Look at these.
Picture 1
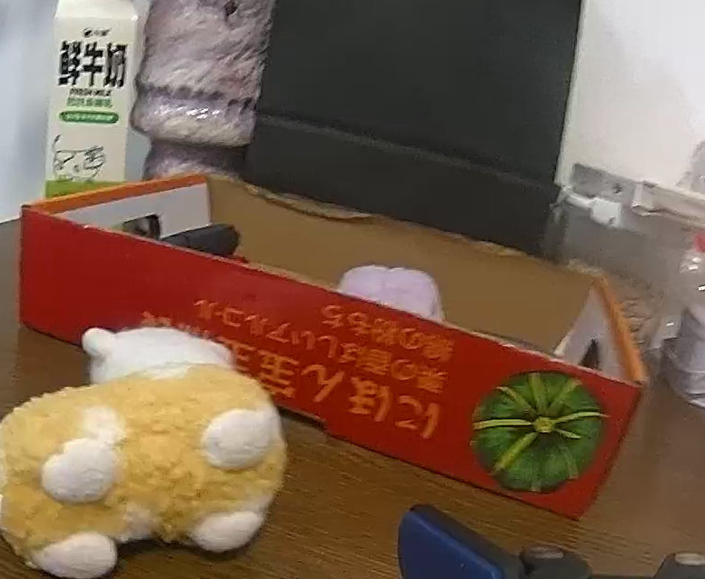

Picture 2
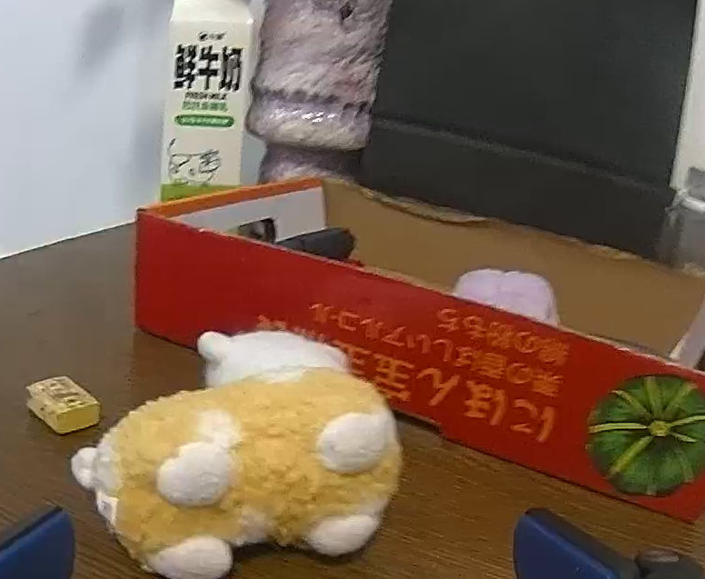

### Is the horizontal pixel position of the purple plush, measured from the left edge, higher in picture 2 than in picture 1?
yes

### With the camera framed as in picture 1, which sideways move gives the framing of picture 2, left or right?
left

